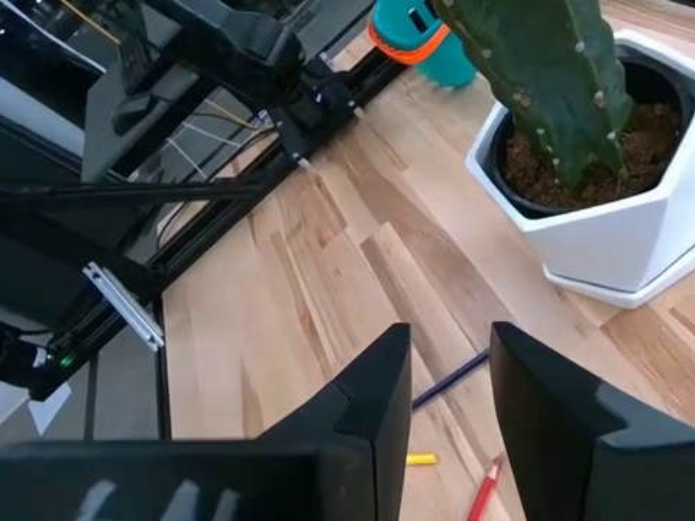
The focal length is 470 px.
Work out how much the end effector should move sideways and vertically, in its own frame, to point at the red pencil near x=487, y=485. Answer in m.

Move the gripper 0.044 m to the right and 0.214 m down.

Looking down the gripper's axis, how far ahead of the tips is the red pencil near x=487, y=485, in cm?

The red pencil near x=487, y=485 is 16.3 cm ahead.

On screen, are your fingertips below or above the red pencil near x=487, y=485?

The fingertips appear above the red pencil near x=487, y=485 in the image.

